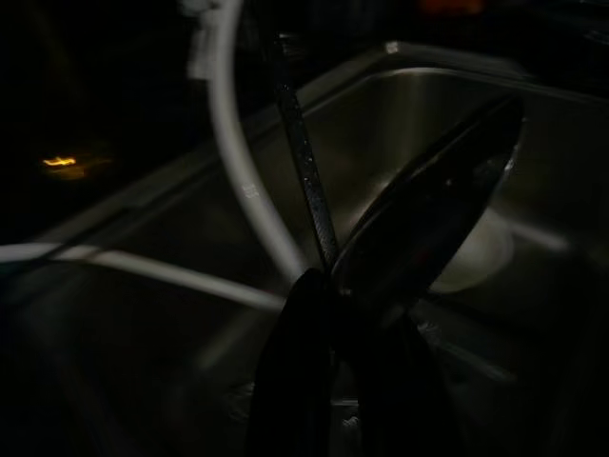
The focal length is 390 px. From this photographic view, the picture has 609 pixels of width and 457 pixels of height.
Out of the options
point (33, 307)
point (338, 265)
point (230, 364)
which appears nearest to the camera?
point (338, 265)

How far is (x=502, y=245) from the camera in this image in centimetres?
43.3

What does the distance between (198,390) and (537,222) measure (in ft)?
1.286

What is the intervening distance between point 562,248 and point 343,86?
296 mm

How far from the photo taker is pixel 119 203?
25.1 centimetres

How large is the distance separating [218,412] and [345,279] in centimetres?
29.7

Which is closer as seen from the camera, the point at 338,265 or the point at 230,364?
the point at 338,265

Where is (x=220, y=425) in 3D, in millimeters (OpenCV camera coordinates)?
(-72, 165, 320)

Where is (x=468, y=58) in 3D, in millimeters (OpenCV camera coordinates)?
(164, -171, 384)

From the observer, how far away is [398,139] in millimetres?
446

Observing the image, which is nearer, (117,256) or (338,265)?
(338,265)

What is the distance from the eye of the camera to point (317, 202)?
0.108m

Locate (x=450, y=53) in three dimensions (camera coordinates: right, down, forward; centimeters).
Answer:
(14.9, -17.9, 39.3)

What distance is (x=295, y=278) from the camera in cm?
10.5

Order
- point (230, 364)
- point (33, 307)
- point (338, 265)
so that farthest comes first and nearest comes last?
point (230, 364), point (33, 307), point (338, 265)

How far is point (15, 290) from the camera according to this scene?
215 millimetres

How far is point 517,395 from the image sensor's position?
31.7 centimetres

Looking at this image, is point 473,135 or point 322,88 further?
point 322,88

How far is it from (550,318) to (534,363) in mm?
58

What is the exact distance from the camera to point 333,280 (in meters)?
0.087

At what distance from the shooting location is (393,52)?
0.410 meters

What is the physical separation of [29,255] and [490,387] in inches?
14.01

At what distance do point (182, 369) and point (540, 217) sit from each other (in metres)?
0.399
